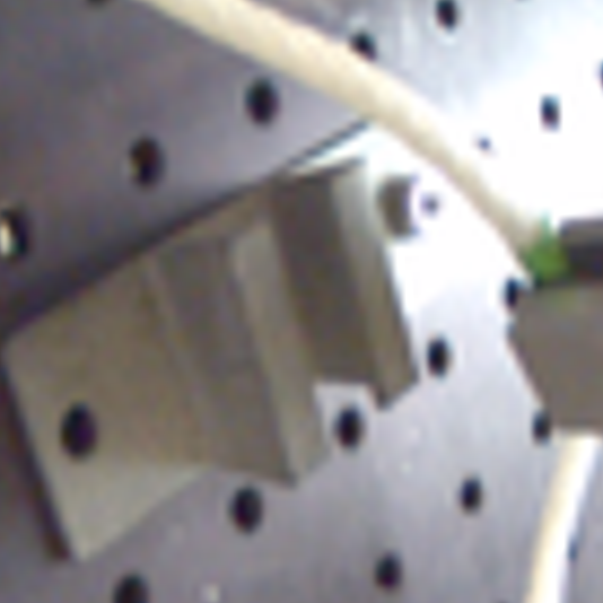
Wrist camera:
Q1. The spot at column 423, row 214 closer than 37 cm to the lens?
A1. Yes.

Q2. The spot at column 432, row 240 closer than 8 cm to the lens?
A2. No.

Q3. The spot at column 563, row 48 closer than 11 cm to the lens?
A3. No.

